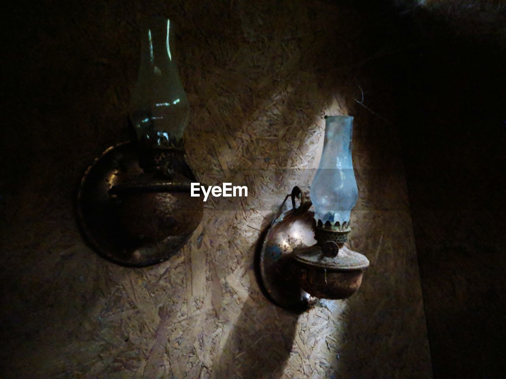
Q1. Hey, how wide's the oil lamp at (144,167)?
A1. 132 mm

Q2. How far apart, point to point, are the glass lamp chimney at (158,88) and the oil lamp at (144,167)?
A2. 106 mm

Q3. How long is the oil lamp at (144,167) please?
A3. 330 mm

